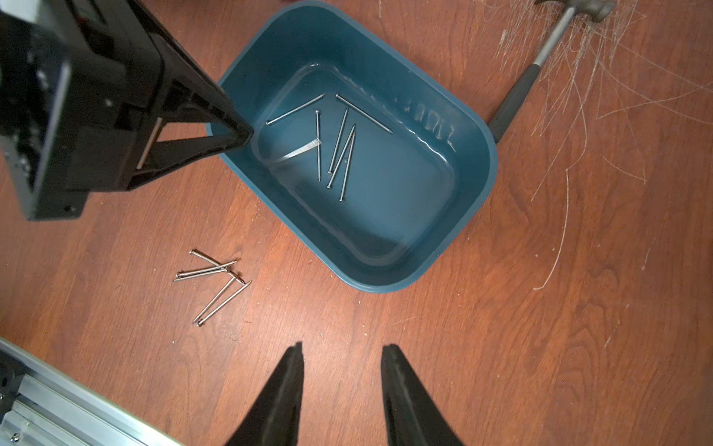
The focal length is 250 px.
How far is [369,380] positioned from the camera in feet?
0.809

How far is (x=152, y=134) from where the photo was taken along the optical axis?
0.398ft

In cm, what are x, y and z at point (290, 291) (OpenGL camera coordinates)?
(-6.1, -7.0, -26.5)

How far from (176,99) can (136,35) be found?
1.08 inches

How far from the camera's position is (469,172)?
22.4 centimetres

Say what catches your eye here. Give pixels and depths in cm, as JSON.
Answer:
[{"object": "teal storage box", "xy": [444, 128], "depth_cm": 22.5}, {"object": "hammer", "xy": [535, 68], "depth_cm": 24.2}]

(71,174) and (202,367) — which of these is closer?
(71,174)

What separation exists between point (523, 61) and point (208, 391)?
462 millimetres

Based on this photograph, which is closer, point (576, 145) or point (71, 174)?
point (71, 174)

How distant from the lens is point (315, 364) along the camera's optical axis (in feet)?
0.837

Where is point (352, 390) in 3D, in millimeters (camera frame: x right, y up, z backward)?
(5, -156, -248)

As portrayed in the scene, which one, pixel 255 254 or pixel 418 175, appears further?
pixel 255 254

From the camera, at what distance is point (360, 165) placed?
263 millimetres

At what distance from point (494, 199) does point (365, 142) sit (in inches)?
5.45

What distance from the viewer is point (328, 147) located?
10.62 inches

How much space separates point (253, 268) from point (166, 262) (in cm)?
10.7

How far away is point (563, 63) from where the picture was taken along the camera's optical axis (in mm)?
249

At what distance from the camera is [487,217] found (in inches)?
9.59
